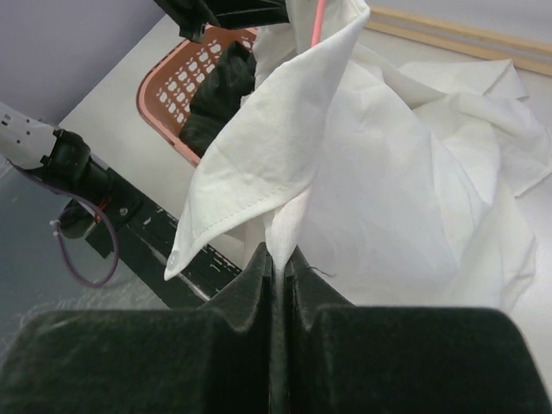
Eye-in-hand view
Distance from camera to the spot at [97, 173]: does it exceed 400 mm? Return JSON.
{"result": true}
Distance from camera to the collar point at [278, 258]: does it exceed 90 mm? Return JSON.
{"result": true}
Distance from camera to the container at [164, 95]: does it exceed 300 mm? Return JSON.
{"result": true}
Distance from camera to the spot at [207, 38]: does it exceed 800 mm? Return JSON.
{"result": false}
